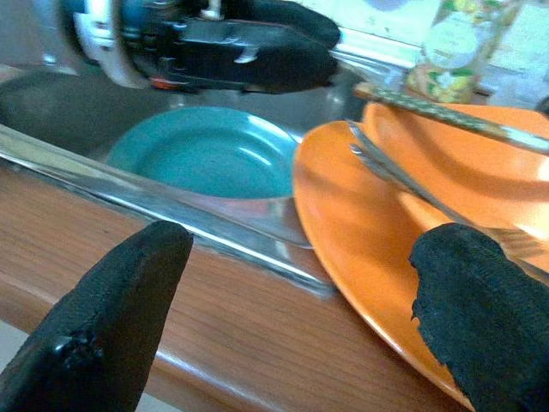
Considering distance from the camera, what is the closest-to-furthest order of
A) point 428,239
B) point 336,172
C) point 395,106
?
point 428,239 → point 395,106 → point 336,172

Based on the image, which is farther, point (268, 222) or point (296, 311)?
point (268, 222)

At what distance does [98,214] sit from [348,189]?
156 mm

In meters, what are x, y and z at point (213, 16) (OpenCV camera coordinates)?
(-0.033, -0.101, 0.187)

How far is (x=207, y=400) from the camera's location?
14.0cm

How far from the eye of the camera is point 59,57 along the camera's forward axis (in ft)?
0.620

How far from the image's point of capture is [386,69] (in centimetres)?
49.4

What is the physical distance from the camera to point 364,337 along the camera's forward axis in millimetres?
163

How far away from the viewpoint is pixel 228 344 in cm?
15.3

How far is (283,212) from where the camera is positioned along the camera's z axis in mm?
222

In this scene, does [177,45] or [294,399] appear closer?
[294,399]

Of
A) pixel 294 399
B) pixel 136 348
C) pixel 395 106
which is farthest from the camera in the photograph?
pixel 395 106

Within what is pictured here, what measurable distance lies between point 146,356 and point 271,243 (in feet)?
0.415

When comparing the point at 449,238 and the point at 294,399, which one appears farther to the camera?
the point at 294,399

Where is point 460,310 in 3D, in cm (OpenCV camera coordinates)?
(4.2, 2.4, 7.7)

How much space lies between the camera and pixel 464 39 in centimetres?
39.1

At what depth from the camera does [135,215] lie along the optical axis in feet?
0.670

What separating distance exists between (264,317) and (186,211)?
0.269ft

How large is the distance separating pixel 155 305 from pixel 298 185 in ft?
0.469

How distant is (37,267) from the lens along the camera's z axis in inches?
6.73

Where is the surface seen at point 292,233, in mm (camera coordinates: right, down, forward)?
(11, 19, 207)

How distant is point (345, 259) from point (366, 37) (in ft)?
1.558

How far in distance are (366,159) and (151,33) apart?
118 millimetres
